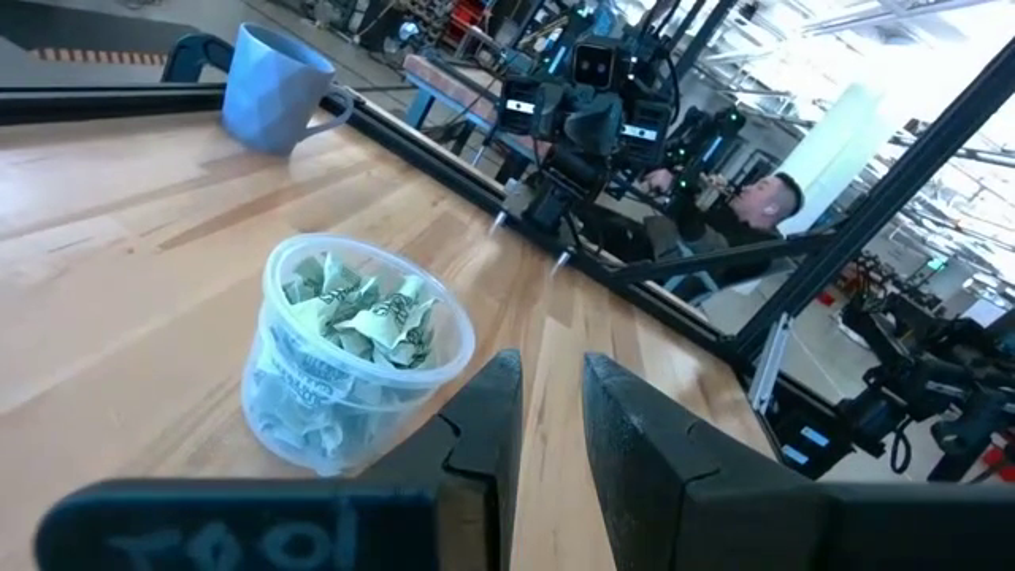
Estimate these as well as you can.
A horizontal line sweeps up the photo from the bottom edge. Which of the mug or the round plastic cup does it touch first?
the round plastic cup
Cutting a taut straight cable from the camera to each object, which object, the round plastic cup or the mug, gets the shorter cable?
the round plastic cup
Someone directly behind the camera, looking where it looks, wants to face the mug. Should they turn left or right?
left
